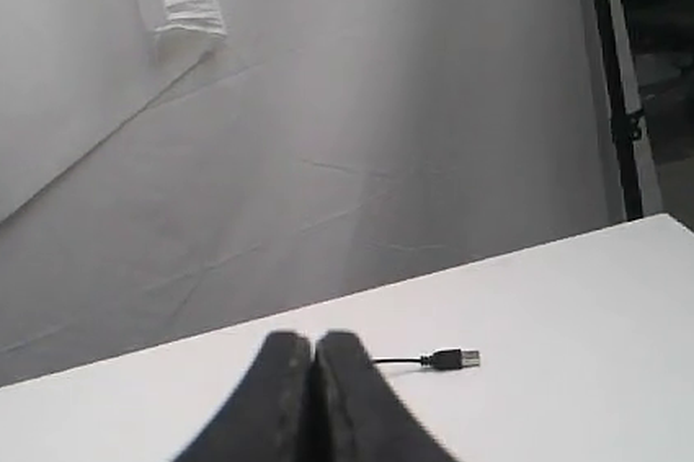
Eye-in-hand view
**Question:** Ignoring left-right and up-down, how far ahead of the fingers along the gripper's axis is the USB plug @ (449, 361)? Reply in plain English.
**Answer:** Along where the gripper points, the separation between its tips and the USB plug @ (449, 361) is 0.352 meters.

**Question:** Lateral offset, tool tip to the USB plug @ (449, 361)? Reply in plain English.
**Answer:** The horizontal offset in the image from the tool tip to the USB plug @ (449, 361) is 0.099 meters to the right.

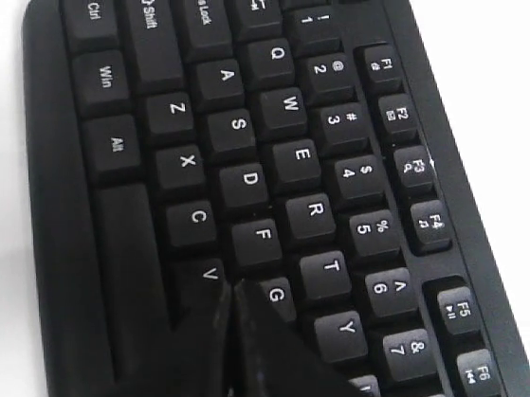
**Question:** Ignoring left-right and up-down, how far ahead of the fingers along the gripper's axis is the keyboard @ (142, 228)? Reply in plain English.
**Answer:** Along where the gripper points, the separation between its tips and the keyboard @ (142, 228) is 0.034 meters.

**Question:** Lateral offset, tool tip to the keyboard @ (142, 228)? Reply in plain English.
**Answer:** The horizontal offset in the image from the tool tip to the keyboard @ (142, 228) is 0.027 meters to the left.

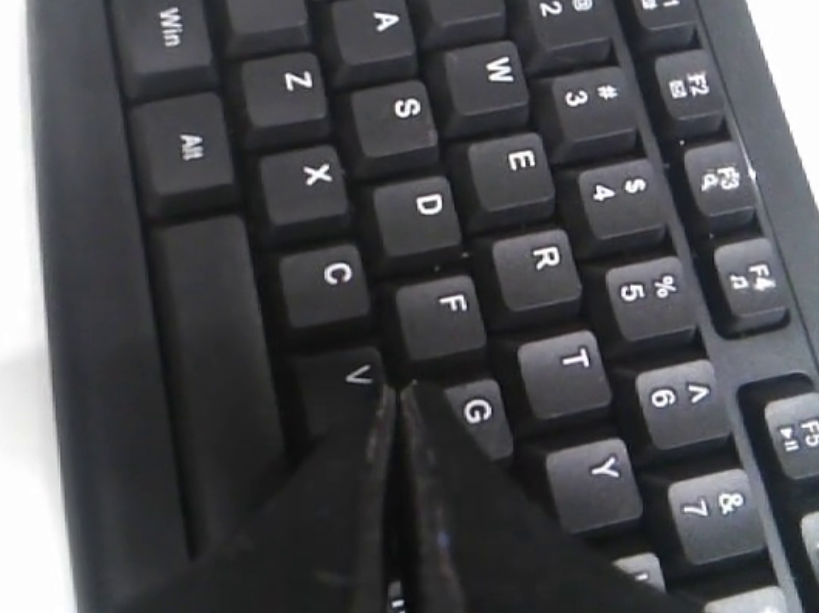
**Question:** Ignoring left-right and up-down, how far ahead of the fingers along the gripper's axis is the keyboard @ (512, 172)? Reply in plain English.
**Answer:** Along where the gripper points, the separation between its tips and the keyboard @ (512, 172) is 0.038 meters.

**Question:** Lateral offset, tool tip to the keyboard @ (512, 172)? Reply in plain English.
**Answer:** The horizontal offset in the image from the tool tip to the keyboard @ (512, 172) is 0.022 meters to the right.

